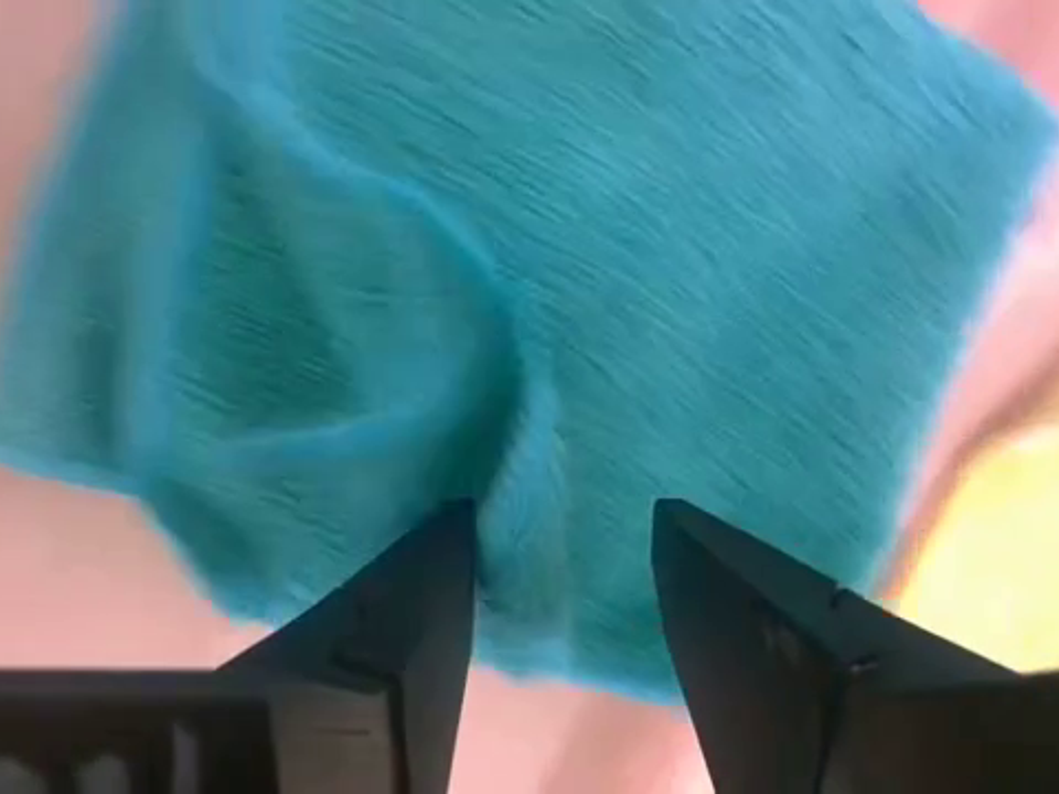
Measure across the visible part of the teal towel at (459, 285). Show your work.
True span ≈ 19.0 cm
Endpoints: (40, 200), (943, 385)
Apparent span = sqrt((943 - 40)^2 + (385 - 200)^2) = 922 px
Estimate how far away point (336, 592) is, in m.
0.073
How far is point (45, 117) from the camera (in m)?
0.105
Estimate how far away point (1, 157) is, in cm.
10.5
